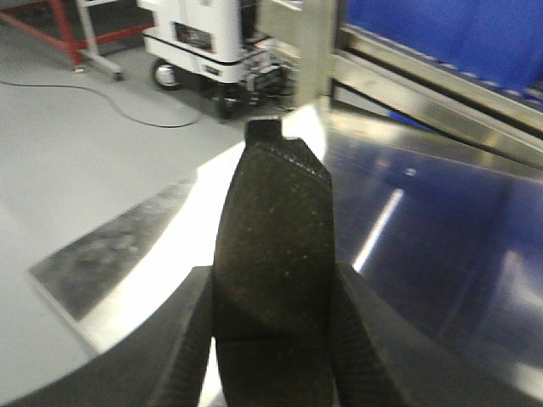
The spot at pixel (435, 15) lies at roughly 69.1 centimetres from the camera.
Along the optical axis, the spot at pixel (425, 134) lies beyond the spot at pixel (227, 234) by 52.1 centimetres.
The depth of the spot at pixel (380, 267) is 42.3 centimetres.
The z-distance from the camera to the spot at pixel (63, 180) is 184.0 centimetres.
Of the spot at pixel (142, 105) and the spot at pixel (301, 50), the lower depth value goes to the spot at pixel (301, 50).
The 3D distance between the spot at pixel (227, 234) and the spot at pixel (142, 105) comes to 243.7 centimetres.
Taking depth into account, the spot at pixel (380, 267) and the spot at pixel (63, 180) are 174.7 centimetres apart.
